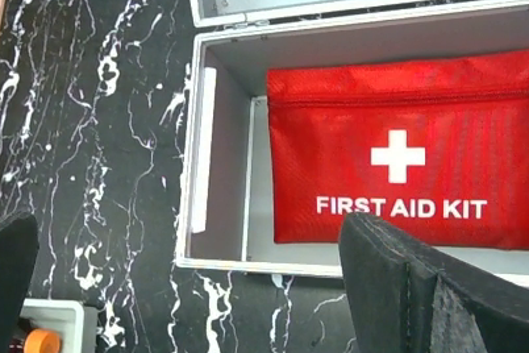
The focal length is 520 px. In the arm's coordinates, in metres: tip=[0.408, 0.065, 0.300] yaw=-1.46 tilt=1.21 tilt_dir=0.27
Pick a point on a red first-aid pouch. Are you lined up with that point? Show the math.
Red first-aid pouch: at (427, 144)
Going straight down, the gripper lands at: (308, 268)
Gap right in the picture: about 0.073 m
Gap up in the picture: about 0.085 m
Picture right, in the arm's axes = (cos(yaw), sin(yaw)) = (cos(-1.46), sin(-1.46)) = (0.111, -0.994)
Picture up, in the arm's axes = (-sin(yaw), cos(yaw)) = (0.994, 0.111)
Move = gap right * picture right + gap up * picture up = 0.073 * (0.111, -0.994) + 0.085 * (0.994, 0.111) = (0.093, -0.063) m
Target = tip + move = (0.408, 0.065) + (0.093, -0.063) = (0.501, 0.002) m
Distance to move = sqrt(0.093^2 + (-0.063)^2) = 0.112 m
Lined up (within 0.02 m)? 0.112 >= 0.02, so no
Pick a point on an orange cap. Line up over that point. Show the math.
Orange cap: at (44, 344)
Going straight down, the gripper lands at: (308, 268)
Gap right in the picture: about -0.253 m
Gap up in the picture: about -0.047 m
Picture right, in the arm's axes = (cos(yaw), sin(yaw)) = (cos(-1.46), sin(-1.46)) = (0.111, -0.994)
Picture up, in the arm's axes = (-sin(yaw), cos(yaw)) = (0.994, 0.111)
Move = gap right * picture right + gap up * picture up = -0.253 * (0.111, -0.994) + (-0.047) * (0.994, 0.111) = (-0.075, 0.246) m
Target = tip + move = (0.408, 0.065) + (-0.075, 0.246) = (0.333, 0.311) m
Distance to move = sqrt((-0.075)^2 + 0.246^2) = 0.257 m
Lined up to begin with (within 0.02 m)? 0.257 >= 0.02, so no
